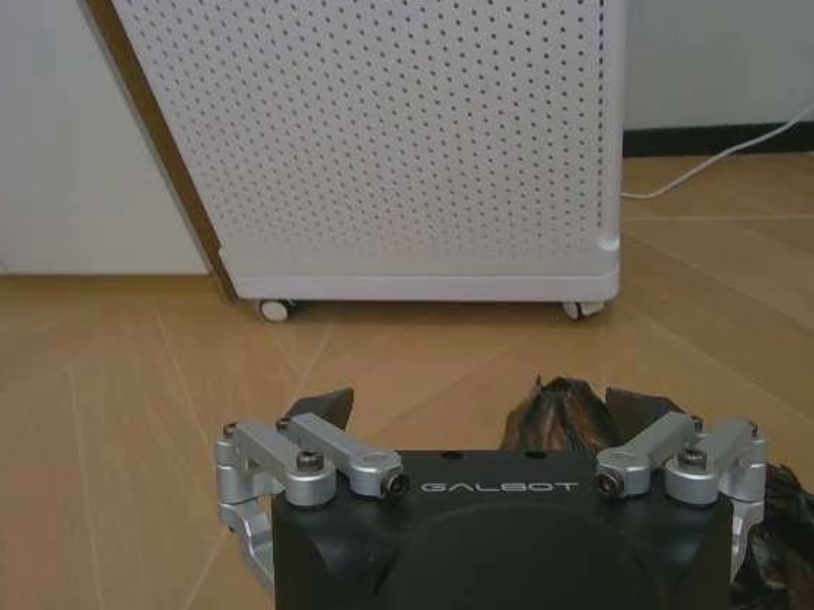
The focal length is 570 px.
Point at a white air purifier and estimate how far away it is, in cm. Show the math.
Pixel: (389, 87)
Edge pixels: (166, 116), (620, 116)
Apparent size = 620 - 166 = 454 px
True size: about 54.0 cm
Distance = focal length * true size / apparent size = 570 * 54.0 / 454 = 67.8 cm
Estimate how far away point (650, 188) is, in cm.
106.4
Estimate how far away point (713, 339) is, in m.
0.747
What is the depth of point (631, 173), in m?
1.116
